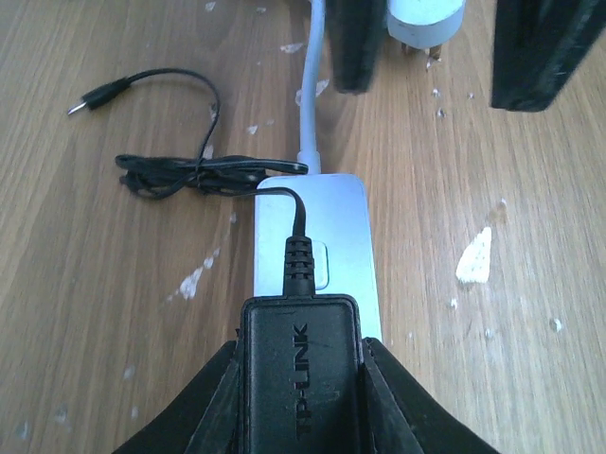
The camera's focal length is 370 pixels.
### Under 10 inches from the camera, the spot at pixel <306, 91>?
Yep.

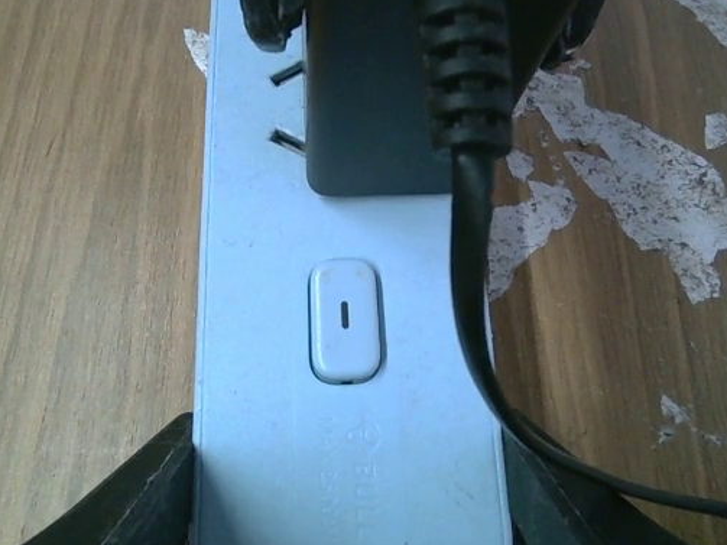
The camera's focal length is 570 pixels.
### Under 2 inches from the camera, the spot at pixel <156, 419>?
Nope.

